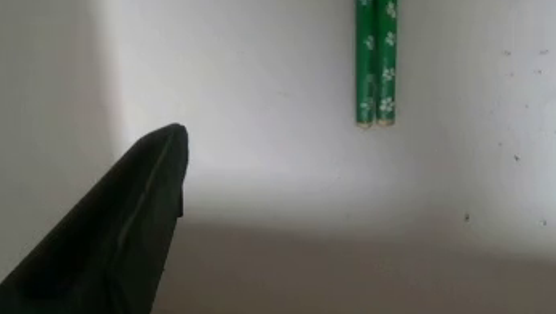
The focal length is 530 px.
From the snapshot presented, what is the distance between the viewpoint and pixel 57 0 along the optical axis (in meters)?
0.166

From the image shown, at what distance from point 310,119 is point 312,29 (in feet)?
0.115

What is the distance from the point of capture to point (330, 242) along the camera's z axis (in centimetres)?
22.8

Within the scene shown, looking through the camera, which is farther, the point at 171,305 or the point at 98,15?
the point at 171,305

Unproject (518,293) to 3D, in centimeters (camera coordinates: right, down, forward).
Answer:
(10.7, 6.1, 22.2)

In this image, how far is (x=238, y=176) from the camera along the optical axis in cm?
21.9

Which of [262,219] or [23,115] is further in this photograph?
[262,219]

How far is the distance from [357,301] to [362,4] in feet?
0.447

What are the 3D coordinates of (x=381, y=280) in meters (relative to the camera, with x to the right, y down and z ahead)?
(0.047, 0.056, 0.233)

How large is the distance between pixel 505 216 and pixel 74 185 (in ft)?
0.537

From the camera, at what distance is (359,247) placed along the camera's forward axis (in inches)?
8.91

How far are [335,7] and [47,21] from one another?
0.292 feet

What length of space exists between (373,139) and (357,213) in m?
0.035

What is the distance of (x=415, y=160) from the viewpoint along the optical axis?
20.3cm

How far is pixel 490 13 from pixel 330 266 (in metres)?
0.126

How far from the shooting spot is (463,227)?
21.2cm

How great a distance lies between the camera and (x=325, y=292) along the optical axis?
0.788 feet

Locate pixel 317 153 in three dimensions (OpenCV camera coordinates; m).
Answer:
(0.016, -0.001, 0.209)

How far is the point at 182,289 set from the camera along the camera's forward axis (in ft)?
0.820

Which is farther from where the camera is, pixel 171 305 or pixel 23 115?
pixel 171 305

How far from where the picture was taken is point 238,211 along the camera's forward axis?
0.227 metres
